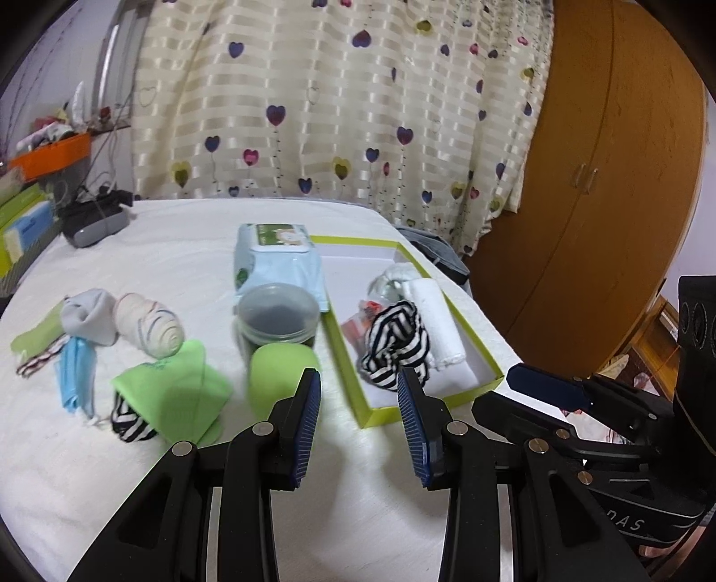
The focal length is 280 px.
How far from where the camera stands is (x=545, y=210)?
79.9 centimetres

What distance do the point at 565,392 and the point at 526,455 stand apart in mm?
101

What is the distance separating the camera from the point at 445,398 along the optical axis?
215mm

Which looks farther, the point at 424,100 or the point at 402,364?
the point at 424,100

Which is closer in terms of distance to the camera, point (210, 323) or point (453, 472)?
point (453, 472)

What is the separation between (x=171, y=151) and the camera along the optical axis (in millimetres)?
501

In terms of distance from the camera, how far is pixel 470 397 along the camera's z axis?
237 millimetres

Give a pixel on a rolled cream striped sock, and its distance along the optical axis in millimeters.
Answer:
(150, 325), 188 millimeters

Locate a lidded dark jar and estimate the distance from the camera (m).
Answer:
(278, 316), 0.212 m

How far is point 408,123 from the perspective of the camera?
0.762m

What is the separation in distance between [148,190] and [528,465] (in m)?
0.783

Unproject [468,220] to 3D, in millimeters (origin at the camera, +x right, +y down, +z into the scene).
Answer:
(442, -333, 1005)

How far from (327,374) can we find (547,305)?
3.049ft

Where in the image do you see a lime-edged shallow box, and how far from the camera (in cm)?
(455, 381), 26.9 cm

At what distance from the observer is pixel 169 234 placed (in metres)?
0.376

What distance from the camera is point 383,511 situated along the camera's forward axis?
0.156 m

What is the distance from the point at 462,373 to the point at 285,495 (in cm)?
21.6

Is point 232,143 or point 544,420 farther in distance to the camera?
point 232,143

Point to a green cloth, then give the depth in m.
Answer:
(179, 394), 0.166 m

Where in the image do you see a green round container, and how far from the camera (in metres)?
[280,374], 0.168 metres

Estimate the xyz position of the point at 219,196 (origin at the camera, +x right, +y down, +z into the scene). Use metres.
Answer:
(-0.381, -0.297, 0.650)

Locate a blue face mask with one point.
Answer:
(76, 374)

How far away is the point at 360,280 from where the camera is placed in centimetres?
38.1
